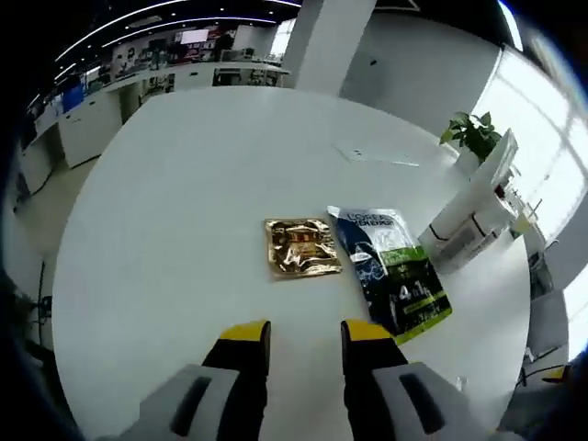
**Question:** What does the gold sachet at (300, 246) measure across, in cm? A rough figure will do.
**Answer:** ~6 cm

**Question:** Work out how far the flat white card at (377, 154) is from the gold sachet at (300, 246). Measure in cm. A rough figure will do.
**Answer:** ~31 cm

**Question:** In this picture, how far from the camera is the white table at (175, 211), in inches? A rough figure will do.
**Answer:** ~6 in

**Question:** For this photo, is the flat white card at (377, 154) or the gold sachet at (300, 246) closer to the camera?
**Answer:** the gold sachet

